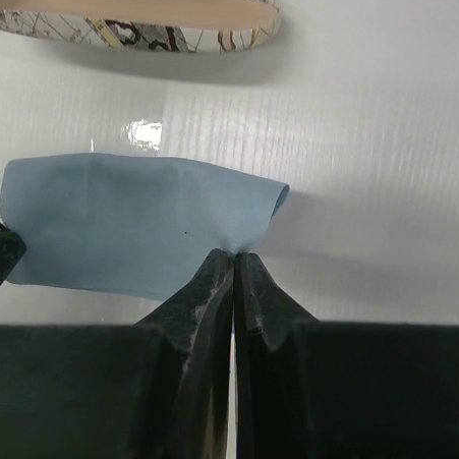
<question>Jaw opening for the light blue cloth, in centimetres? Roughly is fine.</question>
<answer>About 6 centimetres.</answer>
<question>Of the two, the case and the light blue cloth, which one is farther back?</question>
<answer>The case.</answer>
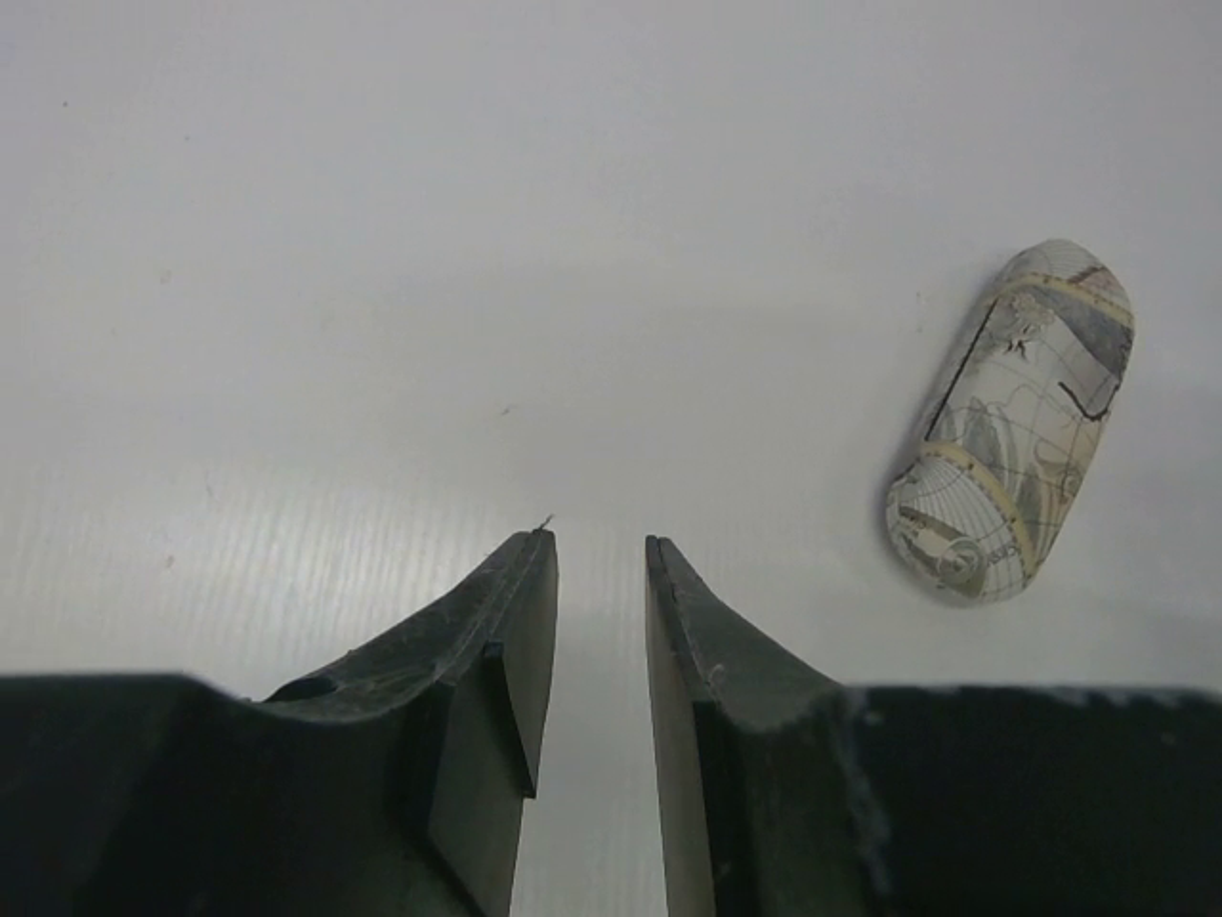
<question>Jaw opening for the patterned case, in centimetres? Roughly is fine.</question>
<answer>About 6 centimetres.</answer>
